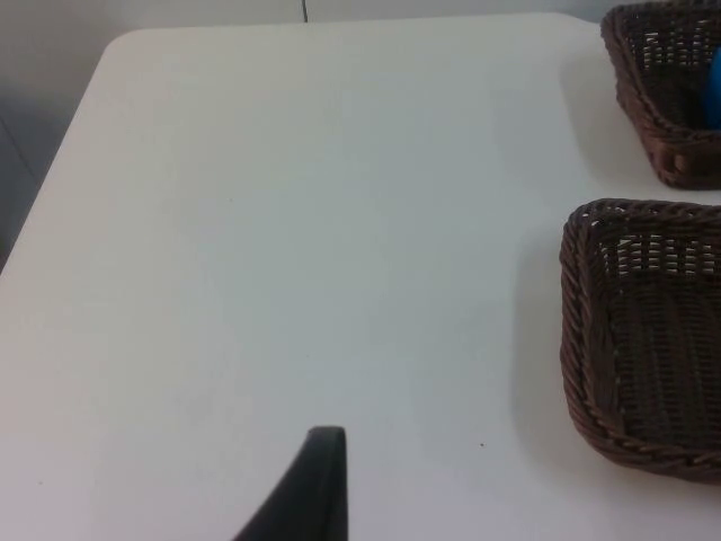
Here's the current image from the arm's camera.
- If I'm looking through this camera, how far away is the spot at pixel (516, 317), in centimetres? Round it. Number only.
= 49
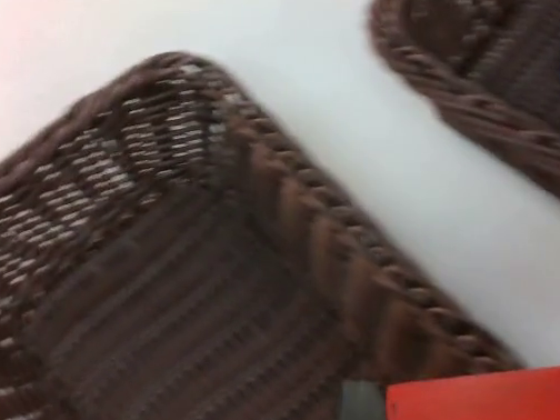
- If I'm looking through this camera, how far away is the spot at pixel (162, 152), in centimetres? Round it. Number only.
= 34
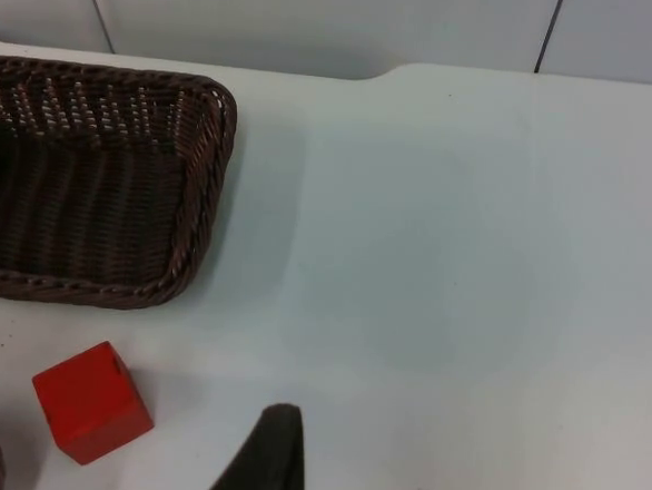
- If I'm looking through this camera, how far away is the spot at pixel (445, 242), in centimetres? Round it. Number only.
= 52
